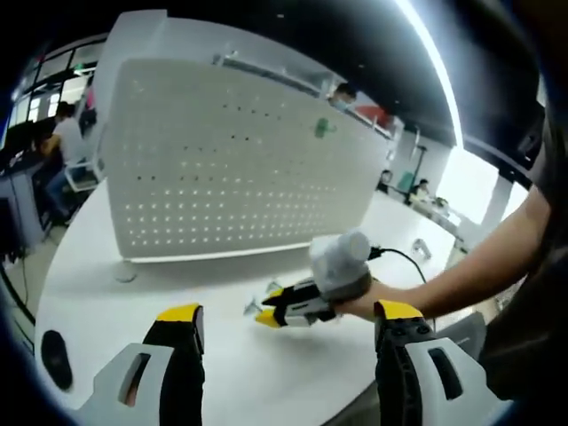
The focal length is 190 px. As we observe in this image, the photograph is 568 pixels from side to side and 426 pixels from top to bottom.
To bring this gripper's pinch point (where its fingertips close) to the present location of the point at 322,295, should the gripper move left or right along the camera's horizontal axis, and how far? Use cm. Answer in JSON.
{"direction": "right", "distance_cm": 4.5}

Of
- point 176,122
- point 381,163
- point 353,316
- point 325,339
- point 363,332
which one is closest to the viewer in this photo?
point 176,122

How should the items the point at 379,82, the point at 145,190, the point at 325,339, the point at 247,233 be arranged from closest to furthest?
1. the point at 145,190
2. the point at 325,339
3. the point at 247,233
4. the point at 379,82

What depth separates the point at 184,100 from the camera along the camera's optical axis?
0.703 feet

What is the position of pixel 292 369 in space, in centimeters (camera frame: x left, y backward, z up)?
(-0.9, -21.2, -22.6)

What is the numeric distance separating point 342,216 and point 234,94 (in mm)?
450

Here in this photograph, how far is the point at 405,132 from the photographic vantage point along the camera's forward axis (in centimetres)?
397.4

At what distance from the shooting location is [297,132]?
0.35 meters

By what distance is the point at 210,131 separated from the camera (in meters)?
0.26

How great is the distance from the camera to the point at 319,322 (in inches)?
12.12

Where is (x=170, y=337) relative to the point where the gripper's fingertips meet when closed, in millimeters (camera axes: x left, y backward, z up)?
(48, 66, -3)

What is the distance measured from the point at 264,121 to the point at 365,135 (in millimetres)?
296

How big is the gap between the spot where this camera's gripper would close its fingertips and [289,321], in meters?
0.14

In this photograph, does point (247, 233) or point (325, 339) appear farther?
point (247, 233)

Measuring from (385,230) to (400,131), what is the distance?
4.76m

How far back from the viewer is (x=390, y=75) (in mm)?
2255

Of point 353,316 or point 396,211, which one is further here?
point 396,211

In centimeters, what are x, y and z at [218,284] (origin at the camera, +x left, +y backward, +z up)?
(13.0, -32.9, -12.9)

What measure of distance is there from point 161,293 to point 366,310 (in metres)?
0.33

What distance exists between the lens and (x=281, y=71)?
193.3cm

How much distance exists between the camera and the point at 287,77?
80.17 inches

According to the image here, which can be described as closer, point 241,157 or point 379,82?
point 241,157

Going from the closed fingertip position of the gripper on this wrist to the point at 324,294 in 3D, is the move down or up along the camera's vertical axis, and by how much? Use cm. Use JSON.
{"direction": "down", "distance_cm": 3.9}

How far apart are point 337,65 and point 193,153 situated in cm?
356.4

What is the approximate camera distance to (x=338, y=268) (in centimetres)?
19.1

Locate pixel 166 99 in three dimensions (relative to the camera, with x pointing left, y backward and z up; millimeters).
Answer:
(179, -198, 174)

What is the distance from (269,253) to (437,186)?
504.2 centimetres
